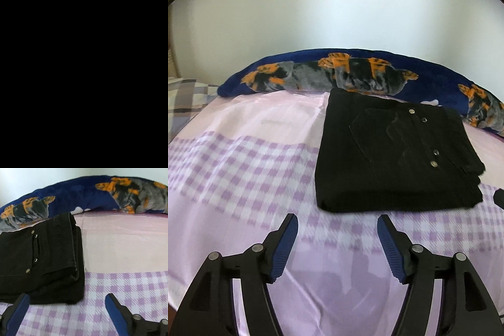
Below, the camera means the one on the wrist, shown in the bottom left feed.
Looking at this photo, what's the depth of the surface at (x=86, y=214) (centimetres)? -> Approximately 37.0 cm
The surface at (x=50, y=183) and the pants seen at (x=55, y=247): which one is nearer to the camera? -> The pants seen at (x=55, y=247)
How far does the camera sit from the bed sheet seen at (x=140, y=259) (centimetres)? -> Approximately 22.3 cm
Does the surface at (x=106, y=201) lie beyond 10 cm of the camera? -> Yep
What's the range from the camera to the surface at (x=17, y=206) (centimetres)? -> Approximately 32.9 cm
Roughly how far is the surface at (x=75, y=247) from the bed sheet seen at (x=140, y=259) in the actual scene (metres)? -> Approximately 0.141 m
